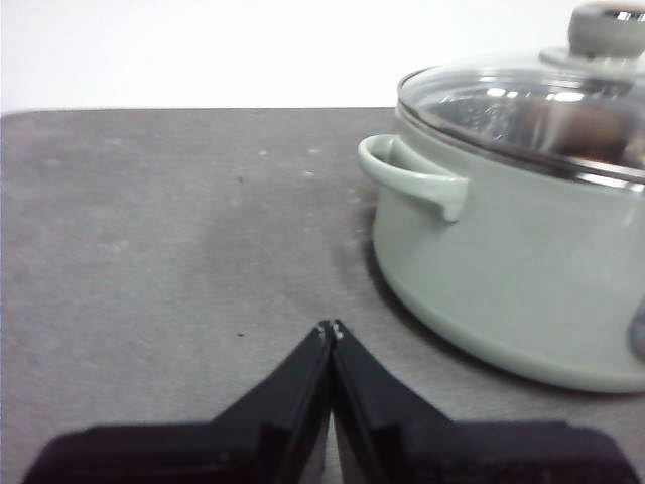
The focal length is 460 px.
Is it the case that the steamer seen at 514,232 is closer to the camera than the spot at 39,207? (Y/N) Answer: Y.
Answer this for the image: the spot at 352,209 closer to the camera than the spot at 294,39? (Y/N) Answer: Y.
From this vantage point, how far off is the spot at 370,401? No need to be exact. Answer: 9 cm or so.
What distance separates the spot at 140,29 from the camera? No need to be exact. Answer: The camera is 67 cm from the spot at 140,29.
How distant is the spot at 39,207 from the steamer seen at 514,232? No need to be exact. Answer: I'd say 42 cm.
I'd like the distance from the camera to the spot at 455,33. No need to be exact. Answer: That's 75 cm.
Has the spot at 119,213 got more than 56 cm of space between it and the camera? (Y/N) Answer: N.
